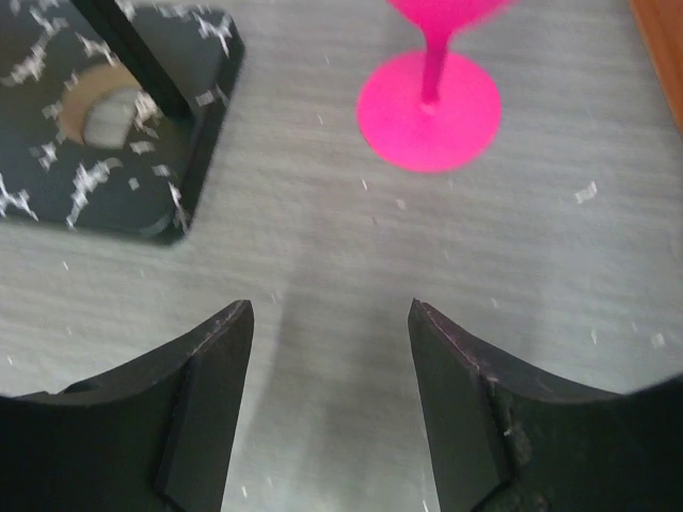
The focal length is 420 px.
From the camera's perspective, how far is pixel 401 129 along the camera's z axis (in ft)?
0.72

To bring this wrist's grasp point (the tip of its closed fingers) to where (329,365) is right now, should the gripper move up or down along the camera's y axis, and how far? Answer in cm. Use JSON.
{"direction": "down", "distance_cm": 2.9}

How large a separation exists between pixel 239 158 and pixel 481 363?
179 mm

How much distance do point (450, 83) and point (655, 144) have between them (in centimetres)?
10.4

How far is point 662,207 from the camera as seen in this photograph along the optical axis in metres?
0.19

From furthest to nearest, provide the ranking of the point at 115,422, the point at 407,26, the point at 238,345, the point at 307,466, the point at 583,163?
the point at 407,26, the point at 583,163, the point at 307,466, the point at 238,345, the point at 115,422

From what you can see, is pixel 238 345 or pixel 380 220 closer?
pixel 238 345

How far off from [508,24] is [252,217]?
17.9 centimetres

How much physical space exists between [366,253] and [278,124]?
9.0 centimetres

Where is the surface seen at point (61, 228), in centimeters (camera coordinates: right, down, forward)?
(-14.9, -1.7, 22.6)

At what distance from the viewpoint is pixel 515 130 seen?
213mm

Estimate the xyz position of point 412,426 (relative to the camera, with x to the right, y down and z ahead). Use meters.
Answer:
(0.033, 0.071, 0.178)

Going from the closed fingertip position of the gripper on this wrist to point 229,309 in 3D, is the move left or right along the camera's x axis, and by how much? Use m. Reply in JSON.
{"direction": "left", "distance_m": 0.031}

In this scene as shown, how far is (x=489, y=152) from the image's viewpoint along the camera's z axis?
0.693 feet

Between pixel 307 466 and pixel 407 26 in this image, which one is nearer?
pixel 307 466

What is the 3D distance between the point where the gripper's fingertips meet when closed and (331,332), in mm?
47

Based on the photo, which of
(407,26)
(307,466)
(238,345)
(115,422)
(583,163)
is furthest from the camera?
(407,26)

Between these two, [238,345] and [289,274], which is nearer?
[238,345]

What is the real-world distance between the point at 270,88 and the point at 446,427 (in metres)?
0.20

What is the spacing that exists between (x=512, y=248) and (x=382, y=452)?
0.359ft

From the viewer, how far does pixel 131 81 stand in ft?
0.77

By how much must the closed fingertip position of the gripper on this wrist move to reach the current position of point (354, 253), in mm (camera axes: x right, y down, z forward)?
(11, -21, 54)

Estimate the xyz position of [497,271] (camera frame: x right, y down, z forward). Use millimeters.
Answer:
(75, 5, 193)

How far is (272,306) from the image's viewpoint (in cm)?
20.0

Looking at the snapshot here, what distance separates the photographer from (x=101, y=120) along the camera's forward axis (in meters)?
0.24

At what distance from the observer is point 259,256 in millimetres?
208

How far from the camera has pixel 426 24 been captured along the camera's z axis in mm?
150
